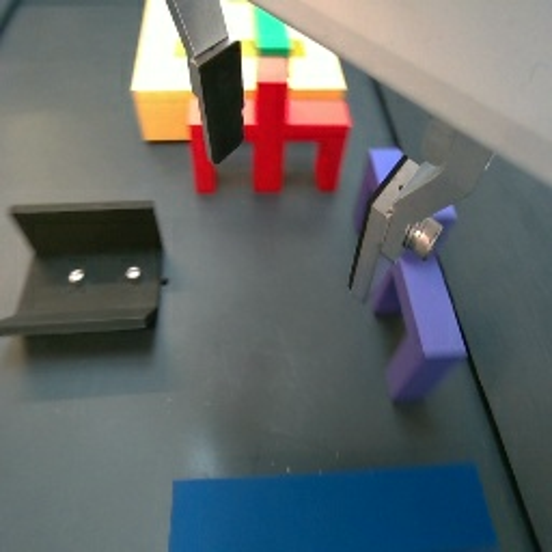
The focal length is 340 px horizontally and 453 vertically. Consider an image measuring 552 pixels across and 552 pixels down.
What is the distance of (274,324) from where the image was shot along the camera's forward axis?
303 mm

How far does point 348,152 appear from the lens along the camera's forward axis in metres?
0.41

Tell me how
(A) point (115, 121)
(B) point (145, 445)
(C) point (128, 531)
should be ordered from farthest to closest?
(A) point (115, 121)
(B) point (145, 445)
(C) point (128, 531)

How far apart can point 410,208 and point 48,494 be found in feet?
0.90

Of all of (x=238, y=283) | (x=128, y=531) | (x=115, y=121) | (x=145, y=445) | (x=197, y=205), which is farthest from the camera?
(x=115, y=121)

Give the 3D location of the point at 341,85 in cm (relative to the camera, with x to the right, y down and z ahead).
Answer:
(8.1, -16.1, 37.8)

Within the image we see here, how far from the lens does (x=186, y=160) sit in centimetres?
38.9

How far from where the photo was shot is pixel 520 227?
288 millimetres

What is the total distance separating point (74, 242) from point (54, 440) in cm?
13.0

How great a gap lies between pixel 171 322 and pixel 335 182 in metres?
0.21

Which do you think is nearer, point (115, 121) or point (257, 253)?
point (257, 253)

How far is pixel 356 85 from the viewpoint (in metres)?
0.47

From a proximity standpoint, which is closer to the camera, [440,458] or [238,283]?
[440,458]

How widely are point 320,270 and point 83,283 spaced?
0.725 feet

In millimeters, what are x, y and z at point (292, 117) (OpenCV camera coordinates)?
(22, -115, 326)

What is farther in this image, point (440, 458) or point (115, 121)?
point (115, 121)

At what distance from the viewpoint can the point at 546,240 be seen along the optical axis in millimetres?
271

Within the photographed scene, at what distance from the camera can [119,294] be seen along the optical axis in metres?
0.30

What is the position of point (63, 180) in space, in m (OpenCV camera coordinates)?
(-0.226, -0.079, 0.365)

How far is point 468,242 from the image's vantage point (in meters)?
0.32

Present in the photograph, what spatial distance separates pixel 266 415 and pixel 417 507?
0.12m

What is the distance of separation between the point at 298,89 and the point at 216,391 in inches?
10.17

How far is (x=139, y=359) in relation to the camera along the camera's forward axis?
11.11 inches
